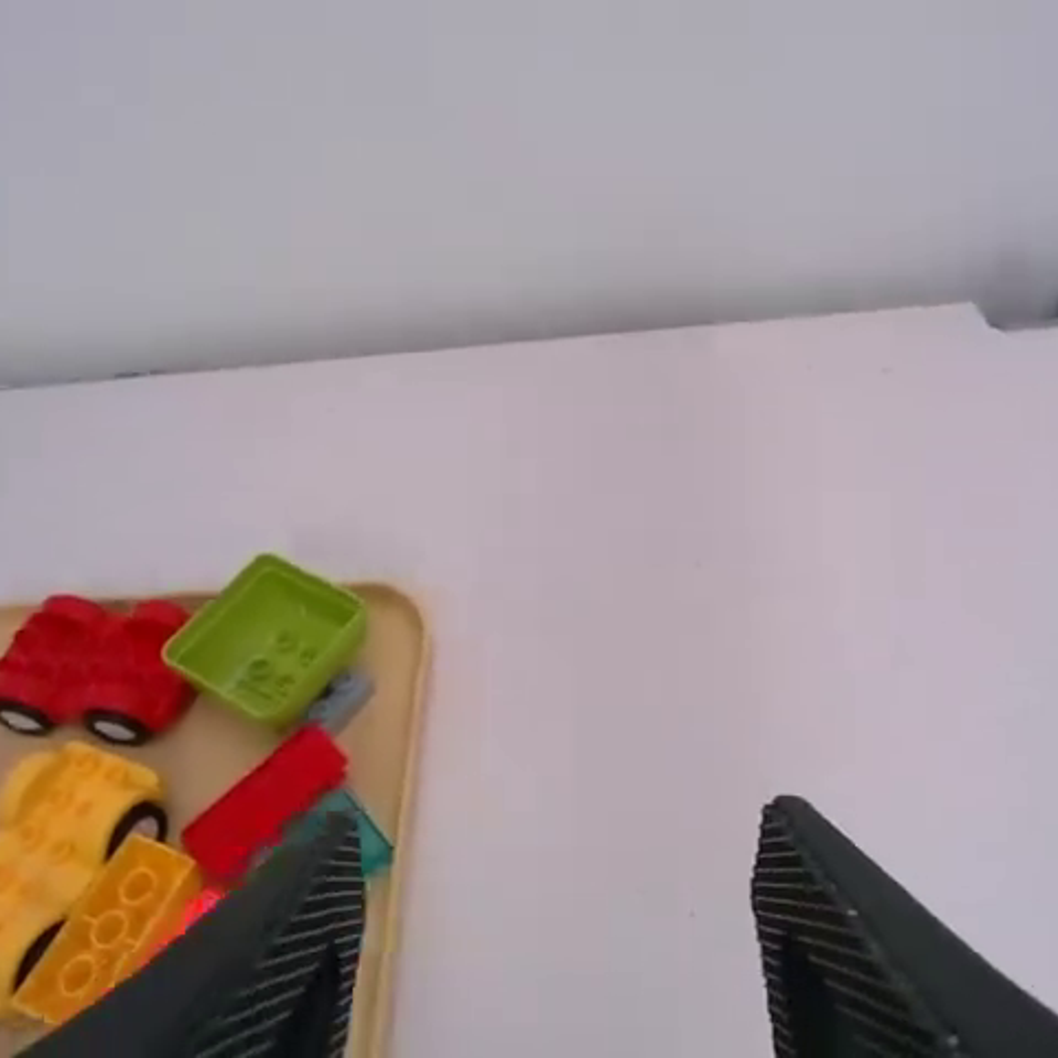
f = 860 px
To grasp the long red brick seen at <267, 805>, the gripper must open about 2.3 centimetres.
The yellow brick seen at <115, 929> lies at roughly 30.7 centimetres from the camera.
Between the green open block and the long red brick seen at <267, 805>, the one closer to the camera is the long red brick.
